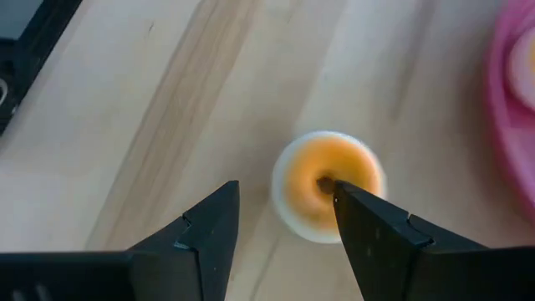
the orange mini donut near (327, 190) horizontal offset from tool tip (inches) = 0.6 to the right
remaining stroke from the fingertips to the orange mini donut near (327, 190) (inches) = 0.3
